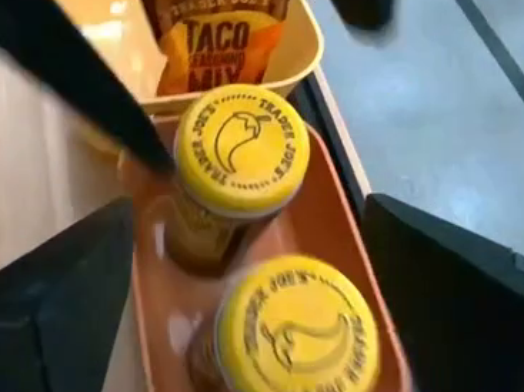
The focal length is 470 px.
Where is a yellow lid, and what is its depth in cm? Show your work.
Pixel: (297, 338)
Endpoints: (217, 328), (375, 326)
Size in pixels = sqrt((375 - 217)**2 + (328 - 326)**2) = 158 px
Physical size ~ 4.6 cm
Depth = focal length * physical size / size in pixels = 470 * 4.6 / 158 = 13.7 cm
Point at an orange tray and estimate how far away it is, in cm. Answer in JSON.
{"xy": [177, 298], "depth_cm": 23.4}
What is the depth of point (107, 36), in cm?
32.9
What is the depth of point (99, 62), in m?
0.076
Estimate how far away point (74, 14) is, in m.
0.334
